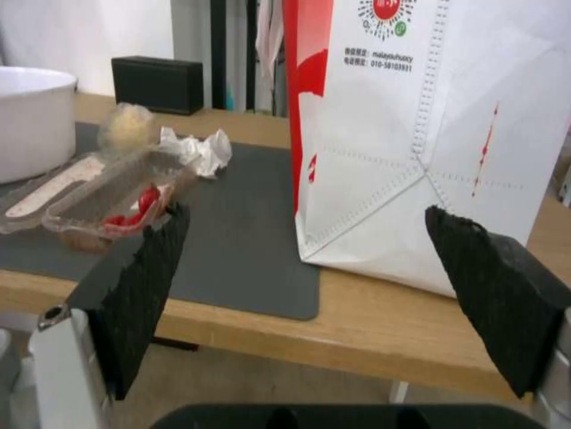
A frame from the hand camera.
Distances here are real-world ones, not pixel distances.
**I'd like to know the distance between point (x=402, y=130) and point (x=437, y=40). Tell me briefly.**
Estimated: 5.9 centimeters.

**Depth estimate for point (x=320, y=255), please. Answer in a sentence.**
Point (x=320, y=255) sits about 31.1 centimeters away.

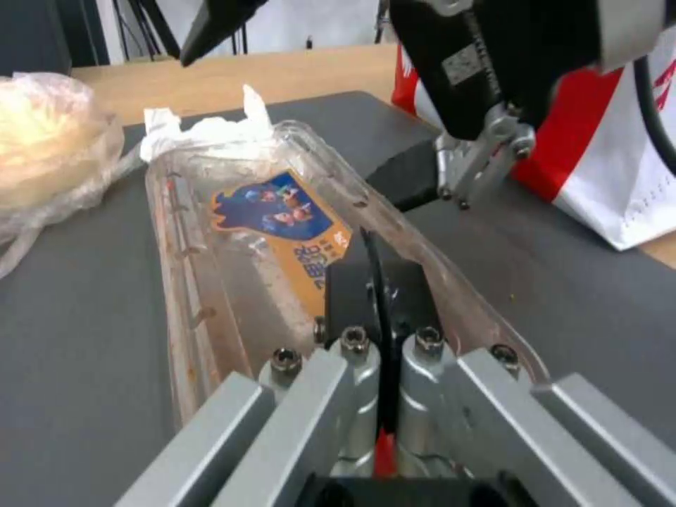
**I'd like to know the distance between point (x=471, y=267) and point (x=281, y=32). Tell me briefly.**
Estimated: 300.5 centimeters.

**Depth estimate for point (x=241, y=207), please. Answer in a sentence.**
Point (x=241, y=207) sits about 22.8 centimeters away.

